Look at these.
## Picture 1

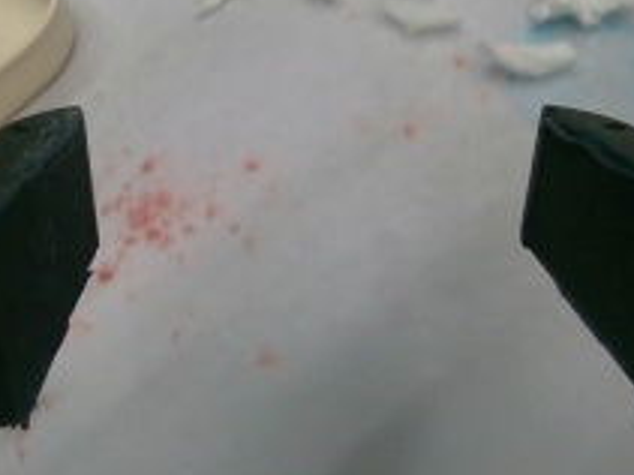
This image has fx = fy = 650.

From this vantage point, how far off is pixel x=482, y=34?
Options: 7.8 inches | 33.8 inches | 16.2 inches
7.8 inches
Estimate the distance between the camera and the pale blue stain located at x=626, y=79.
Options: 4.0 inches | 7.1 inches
7.1 inches
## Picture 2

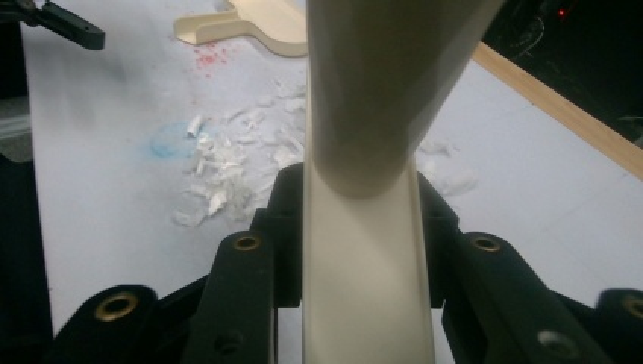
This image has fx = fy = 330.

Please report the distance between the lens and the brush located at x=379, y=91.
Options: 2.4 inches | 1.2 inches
2.4 inches
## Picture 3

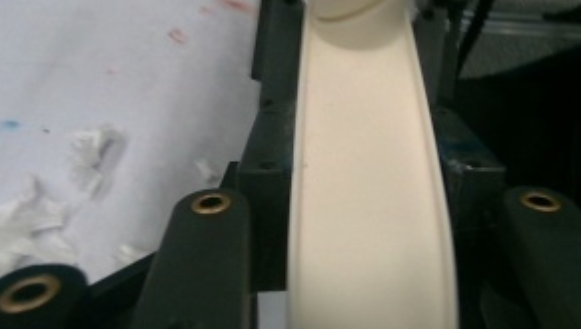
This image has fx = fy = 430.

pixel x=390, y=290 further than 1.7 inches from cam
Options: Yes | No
Yes
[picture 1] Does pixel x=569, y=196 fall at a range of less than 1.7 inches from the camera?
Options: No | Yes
No
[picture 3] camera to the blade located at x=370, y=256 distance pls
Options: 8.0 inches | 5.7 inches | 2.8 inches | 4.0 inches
2.8 inches
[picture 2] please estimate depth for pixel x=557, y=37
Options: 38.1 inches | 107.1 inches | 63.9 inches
63.9 inches
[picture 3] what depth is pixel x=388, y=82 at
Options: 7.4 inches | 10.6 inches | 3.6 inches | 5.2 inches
3.6 inches
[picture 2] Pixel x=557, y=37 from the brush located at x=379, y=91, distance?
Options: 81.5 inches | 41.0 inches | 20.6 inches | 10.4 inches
81.5 inches
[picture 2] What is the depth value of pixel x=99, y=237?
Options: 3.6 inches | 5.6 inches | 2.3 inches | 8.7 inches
8.7 inches
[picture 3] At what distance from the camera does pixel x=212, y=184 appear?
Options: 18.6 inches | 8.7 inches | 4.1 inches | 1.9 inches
8.7 inches
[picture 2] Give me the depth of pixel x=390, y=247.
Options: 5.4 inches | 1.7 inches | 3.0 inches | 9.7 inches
3.0 inches
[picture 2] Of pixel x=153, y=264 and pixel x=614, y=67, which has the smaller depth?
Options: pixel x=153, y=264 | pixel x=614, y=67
pixel x=153, y=264
